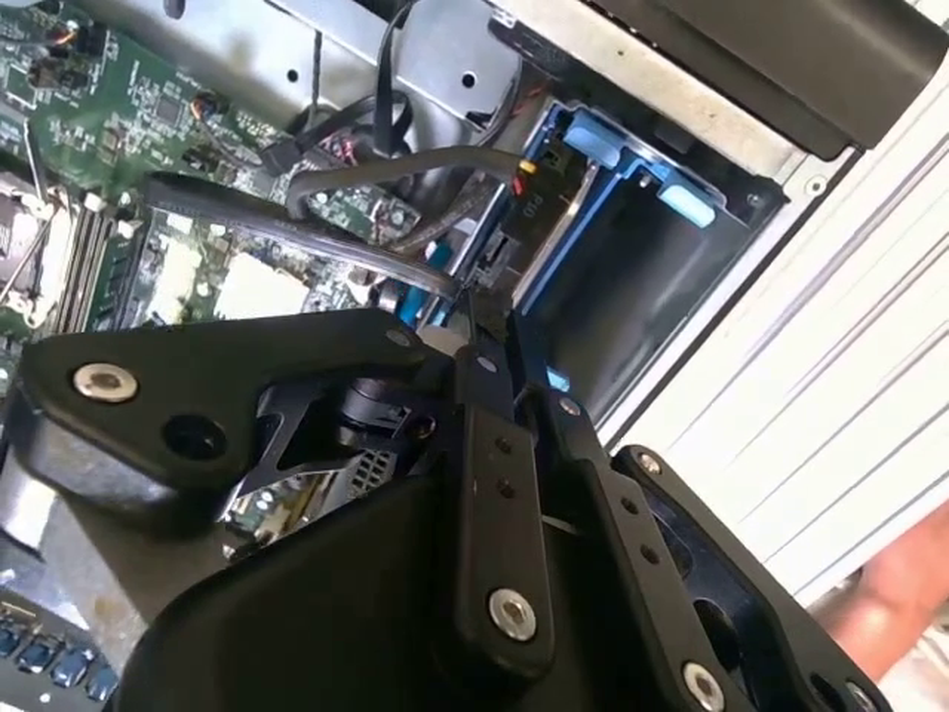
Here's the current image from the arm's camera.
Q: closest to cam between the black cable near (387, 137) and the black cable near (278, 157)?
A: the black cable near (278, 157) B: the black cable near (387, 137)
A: B
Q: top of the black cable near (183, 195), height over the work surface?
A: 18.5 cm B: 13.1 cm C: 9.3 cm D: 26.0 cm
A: A
